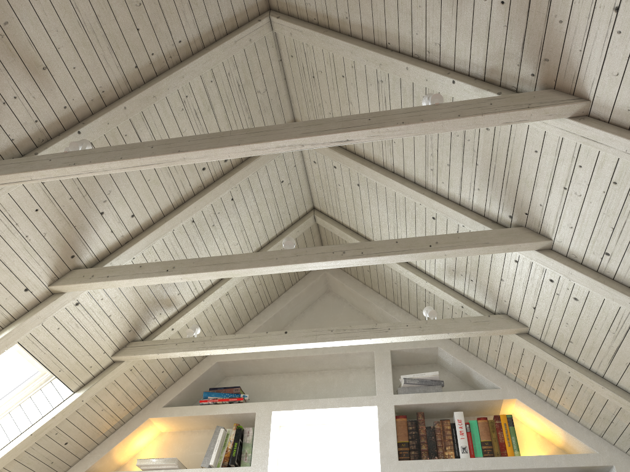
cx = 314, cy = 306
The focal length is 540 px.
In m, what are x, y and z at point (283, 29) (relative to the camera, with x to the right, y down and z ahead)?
(-0.14, -1.20, 2.35)

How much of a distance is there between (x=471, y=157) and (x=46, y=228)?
174cm

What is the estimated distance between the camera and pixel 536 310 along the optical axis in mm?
2426

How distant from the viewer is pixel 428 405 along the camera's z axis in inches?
118

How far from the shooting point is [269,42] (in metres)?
2.48

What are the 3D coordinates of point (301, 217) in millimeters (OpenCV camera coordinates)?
(-85, -545, 3306)

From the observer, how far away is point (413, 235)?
2746 mm

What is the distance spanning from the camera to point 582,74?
61.6 inches

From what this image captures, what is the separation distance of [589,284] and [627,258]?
185 mm

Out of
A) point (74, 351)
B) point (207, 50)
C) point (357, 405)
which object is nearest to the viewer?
point (207, 50)

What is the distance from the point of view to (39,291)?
2.36 m

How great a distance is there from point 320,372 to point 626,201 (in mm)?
2100

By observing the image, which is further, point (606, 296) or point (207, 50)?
point (207, 50)

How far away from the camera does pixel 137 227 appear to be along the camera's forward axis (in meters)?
2.53

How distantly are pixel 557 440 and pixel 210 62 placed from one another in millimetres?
2542

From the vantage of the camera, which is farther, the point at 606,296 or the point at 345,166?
the point at 345,166

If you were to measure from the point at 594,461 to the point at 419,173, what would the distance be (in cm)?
165

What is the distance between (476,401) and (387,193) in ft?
4.03

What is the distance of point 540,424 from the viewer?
9.54 feet

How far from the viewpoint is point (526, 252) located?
2165mm

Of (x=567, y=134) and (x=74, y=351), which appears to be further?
(x=74, y=351)

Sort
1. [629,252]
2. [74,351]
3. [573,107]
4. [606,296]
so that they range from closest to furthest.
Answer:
1. [573,107]
2. [629,252]
3. [606,296]
4. [74,351]

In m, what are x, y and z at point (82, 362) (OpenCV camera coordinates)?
(-1.18, 0.28, 2.74)
